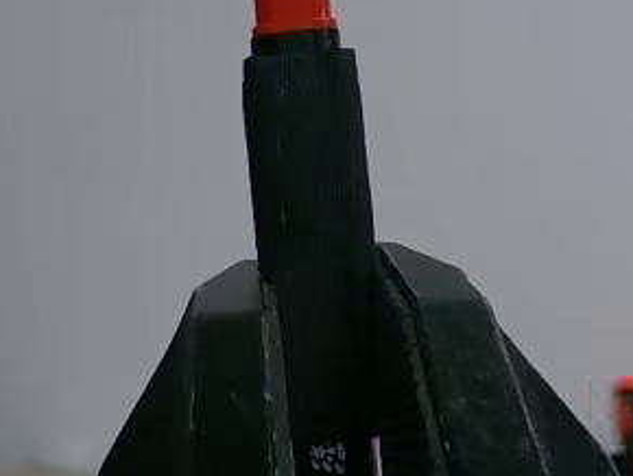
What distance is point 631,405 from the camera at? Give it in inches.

Around 21.9 inches.

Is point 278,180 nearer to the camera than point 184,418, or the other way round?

Point 184,418.

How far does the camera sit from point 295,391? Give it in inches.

Around 3.6 inches.

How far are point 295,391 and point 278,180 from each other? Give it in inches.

Around 0.9 inches.

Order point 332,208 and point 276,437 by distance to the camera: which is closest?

Point 276,437.

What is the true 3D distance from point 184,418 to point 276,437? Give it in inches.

Around 0.3 inches.

